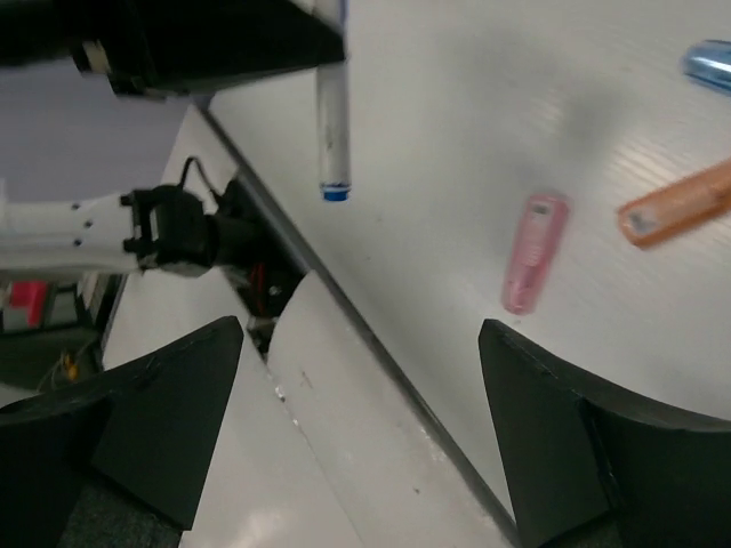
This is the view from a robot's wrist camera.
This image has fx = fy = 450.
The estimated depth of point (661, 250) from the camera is 26 centimetres.
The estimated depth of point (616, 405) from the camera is 8 centimetres.
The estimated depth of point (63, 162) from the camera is 65 centimetres.
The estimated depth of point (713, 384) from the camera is 24 centimetres.
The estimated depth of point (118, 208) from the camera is 42 centimetres.
